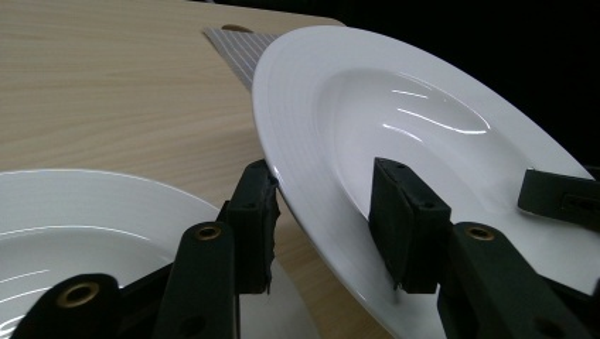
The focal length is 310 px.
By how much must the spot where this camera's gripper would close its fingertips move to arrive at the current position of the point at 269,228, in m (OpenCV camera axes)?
(-0.018, 0.009, -0.031)

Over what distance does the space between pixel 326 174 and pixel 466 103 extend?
0.488 feet

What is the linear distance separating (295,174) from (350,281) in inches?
1.36

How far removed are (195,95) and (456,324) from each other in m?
0.278

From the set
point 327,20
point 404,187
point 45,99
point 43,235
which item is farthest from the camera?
point 327,20

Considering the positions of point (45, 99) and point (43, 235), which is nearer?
point (43, 235)

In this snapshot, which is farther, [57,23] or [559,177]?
[57,23]

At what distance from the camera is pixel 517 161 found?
0.620ft

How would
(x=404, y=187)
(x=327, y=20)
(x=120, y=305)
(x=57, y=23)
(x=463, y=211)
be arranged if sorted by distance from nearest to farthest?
(x=120, y=305), (x=404, y=187), (x=463, y=211), (x=57, y=23), (x=327, y=20)

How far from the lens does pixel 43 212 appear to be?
5.29 inches

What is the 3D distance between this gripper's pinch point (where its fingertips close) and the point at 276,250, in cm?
11.1

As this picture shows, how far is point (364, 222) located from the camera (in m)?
0.096

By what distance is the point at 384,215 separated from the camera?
0.284ft

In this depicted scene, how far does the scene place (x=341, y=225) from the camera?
9.2 centimetres

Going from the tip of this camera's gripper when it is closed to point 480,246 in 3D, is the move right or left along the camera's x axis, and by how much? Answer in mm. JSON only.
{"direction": "right", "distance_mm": 27}

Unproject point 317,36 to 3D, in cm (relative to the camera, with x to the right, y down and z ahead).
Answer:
(1.1, -7.4, 16.9)

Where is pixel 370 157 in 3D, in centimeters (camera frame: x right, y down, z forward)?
(3.9, -0.6, 16.8)

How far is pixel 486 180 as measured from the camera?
18.9cm

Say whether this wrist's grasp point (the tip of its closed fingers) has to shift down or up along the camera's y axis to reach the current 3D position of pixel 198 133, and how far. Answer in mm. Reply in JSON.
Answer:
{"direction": "up", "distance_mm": 37}

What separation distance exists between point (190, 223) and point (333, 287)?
107mm

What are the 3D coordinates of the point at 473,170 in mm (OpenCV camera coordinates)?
(110, 1, 192)

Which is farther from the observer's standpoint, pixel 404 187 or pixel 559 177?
pixel 559 177

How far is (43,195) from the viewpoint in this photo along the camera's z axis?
13.7cm

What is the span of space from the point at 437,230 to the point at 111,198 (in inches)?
5.70

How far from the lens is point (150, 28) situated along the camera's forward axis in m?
0.338

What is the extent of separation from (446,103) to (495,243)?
0.157 meters

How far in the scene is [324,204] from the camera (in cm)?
9.4
